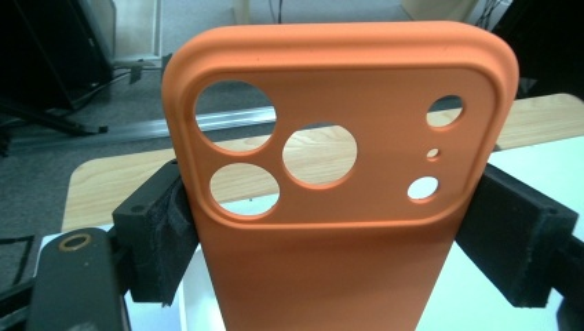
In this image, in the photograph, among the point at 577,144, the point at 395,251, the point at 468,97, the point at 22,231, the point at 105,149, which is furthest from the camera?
the point at 105,149

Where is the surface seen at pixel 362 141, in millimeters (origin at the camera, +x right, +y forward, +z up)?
(17, 70, 6)

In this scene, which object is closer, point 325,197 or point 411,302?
point 325,197

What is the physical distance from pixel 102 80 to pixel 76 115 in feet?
0.625

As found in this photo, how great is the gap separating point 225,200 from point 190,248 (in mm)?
267

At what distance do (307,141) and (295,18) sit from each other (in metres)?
1.855

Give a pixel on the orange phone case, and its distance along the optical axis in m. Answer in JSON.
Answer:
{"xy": [331, 276], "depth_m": 0.093}

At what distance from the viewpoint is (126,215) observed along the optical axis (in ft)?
0.210

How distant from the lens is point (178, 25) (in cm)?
175.2

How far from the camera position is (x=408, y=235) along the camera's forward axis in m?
0.085

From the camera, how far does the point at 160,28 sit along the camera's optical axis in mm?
1718

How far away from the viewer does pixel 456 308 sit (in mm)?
286

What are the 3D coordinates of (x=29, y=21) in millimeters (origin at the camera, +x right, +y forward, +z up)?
(-887, 1006, 488)

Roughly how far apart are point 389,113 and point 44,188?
1.317 metres

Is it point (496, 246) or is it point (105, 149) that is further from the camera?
point (105, 149)

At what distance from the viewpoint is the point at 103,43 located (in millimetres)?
1249

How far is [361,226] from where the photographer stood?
8.3 cm

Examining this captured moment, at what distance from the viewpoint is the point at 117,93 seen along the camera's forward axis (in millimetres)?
1384
